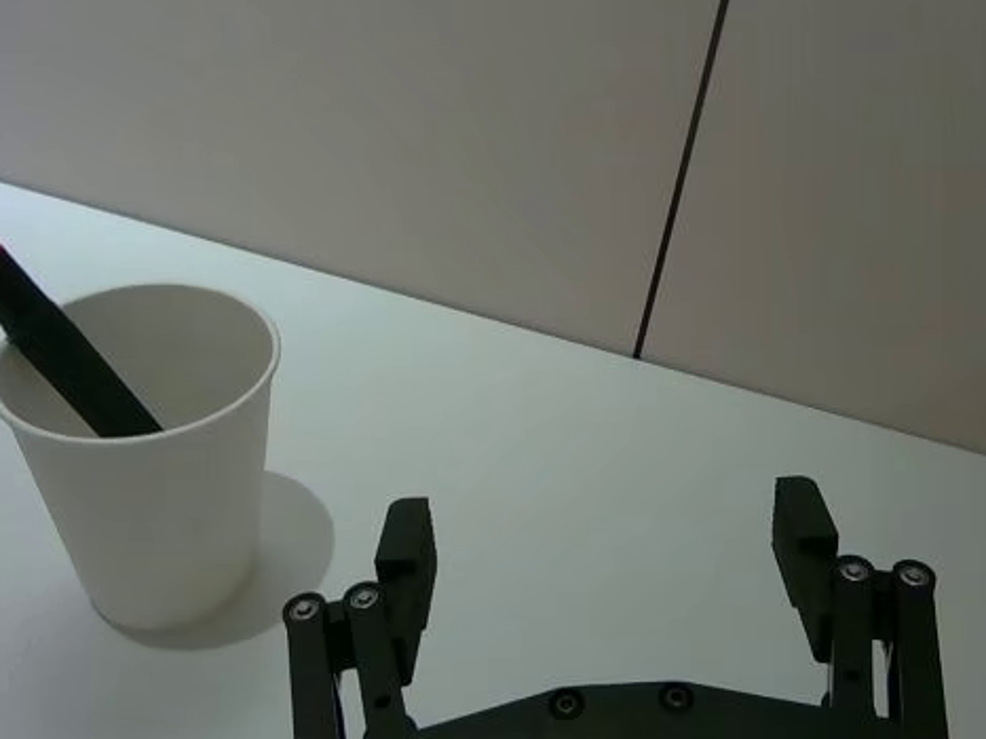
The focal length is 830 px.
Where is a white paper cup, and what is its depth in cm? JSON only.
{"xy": [155, 512], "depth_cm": 27.2}
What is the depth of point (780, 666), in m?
0.354
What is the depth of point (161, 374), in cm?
32.5
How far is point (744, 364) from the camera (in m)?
0.498
